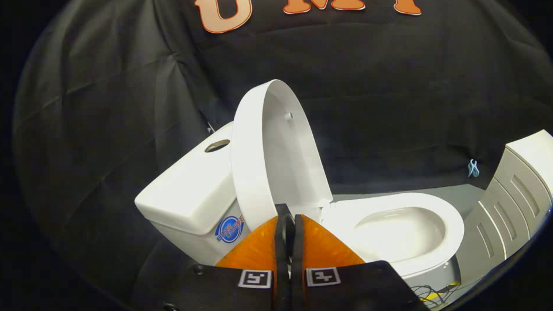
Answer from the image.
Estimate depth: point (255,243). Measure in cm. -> It's roughly 10.5 cm from the lens.
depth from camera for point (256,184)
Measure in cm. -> Depth: 13.7 cm.
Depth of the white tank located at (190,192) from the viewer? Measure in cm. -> It's about 20.2 cm away.
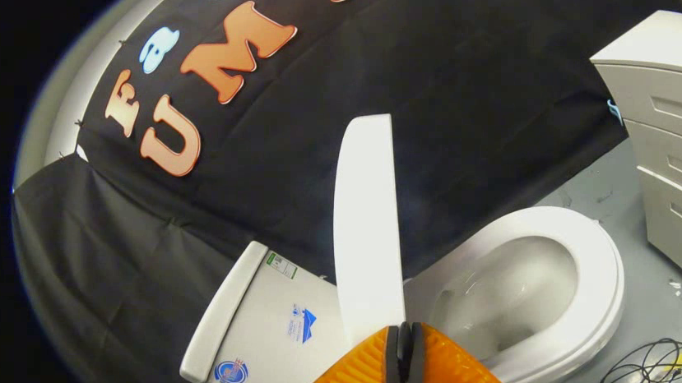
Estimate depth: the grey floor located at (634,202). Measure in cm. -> It's roughly 51.9 cm from the lens.
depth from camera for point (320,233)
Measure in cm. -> Depth: 121.8 cm.
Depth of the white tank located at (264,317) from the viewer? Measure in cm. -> It's about 40.1 cm away.
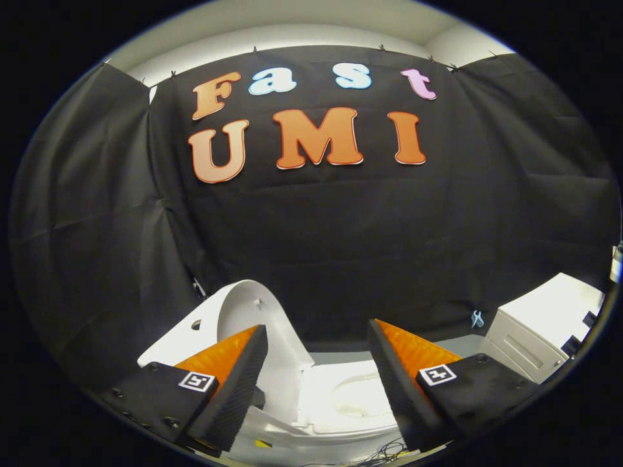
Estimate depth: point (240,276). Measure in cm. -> It's roughly 112.1 cm from the lens.
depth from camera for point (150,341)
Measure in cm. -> Depth: 66.8 cm.
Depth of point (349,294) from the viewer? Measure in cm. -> It's about 108.1 cm away.
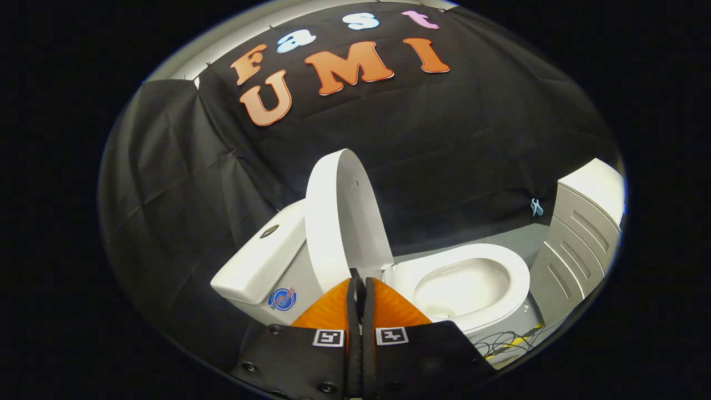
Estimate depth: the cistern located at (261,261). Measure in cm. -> It's roughly 22.2 cm from the lens.
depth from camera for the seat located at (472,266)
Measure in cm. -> Depth: 46.4 cm.
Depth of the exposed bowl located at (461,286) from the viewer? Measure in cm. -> It's about 46.6 cm away.
